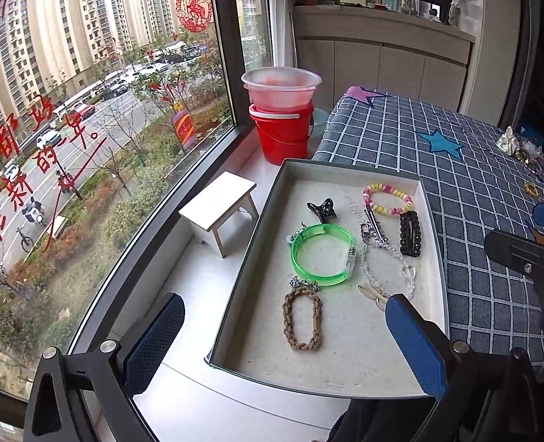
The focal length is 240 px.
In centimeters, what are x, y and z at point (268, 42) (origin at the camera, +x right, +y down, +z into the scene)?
(-3.8, -118.5, 129.0)

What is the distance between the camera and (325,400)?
1.904 feet

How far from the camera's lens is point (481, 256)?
24.2 centimetres

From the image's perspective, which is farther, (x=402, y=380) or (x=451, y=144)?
(x=451, y=144)

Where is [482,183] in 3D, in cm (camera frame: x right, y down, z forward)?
(40.8, -7.6, 33.5)

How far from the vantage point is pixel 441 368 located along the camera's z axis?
5.3cm

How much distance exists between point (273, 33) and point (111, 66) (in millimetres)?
1094

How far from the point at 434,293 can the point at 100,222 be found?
2.890 feet

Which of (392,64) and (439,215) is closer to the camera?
(439,215)

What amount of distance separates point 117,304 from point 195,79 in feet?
3.18

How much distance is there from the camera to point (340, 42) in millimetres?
1160

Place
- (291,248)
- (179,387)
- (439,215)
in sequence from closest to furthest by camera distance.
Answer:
(291,248)
(439,215)
(179,387)

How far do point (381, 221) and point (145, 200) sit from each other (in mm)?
854

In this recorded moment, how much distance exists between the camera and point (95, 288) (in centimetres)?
67.0

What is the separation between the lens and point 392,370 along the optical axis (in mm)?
176

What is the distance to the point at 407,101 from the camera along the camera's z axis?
23.68 inches

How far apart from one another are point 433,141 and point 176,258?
1.00 metres

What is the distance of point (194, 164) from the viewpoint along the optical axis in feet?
3.60

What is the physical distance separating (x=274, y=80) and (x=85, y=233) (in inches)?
46.65

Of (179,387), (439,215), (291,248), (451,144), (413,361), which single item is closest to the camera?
(413,361)

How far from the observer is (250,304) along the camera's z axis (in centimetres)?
24.2

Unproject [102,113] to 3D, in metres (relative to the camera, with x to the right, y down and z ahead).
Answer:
(-0.535, -0.336, 0.564)

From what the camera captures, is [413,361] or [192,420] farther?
[192,420]
